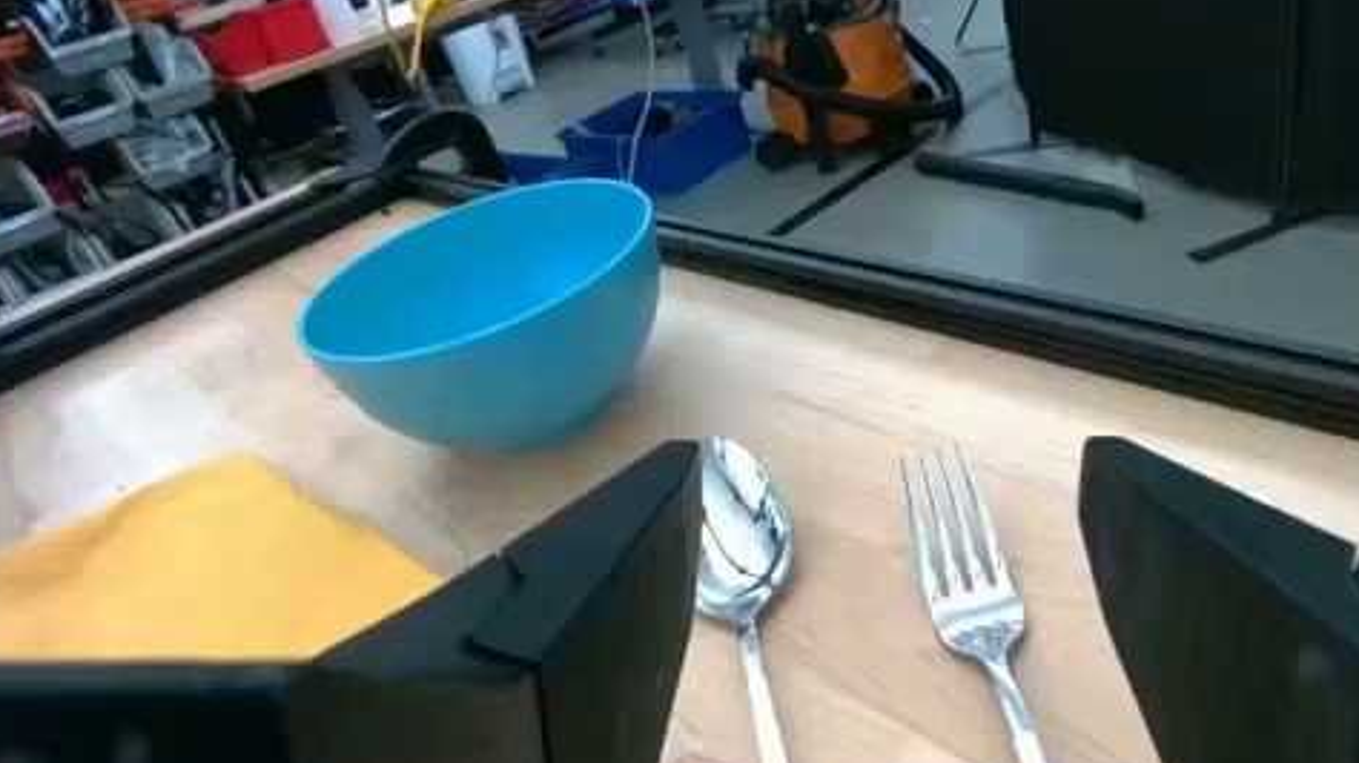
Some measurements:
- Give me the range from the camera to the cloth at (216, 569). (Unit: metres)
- Roughly 0.350 m from the viewpoint.
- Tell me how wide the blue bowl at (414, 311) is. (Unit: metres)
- Approximately 0.126 m.
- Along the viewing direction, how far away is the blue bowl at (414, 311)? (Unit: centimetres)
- Somewhere near 42.2 cm.
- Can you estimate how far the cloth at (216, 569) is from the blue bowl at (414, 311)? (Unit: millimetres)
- Looks like 130 mm.
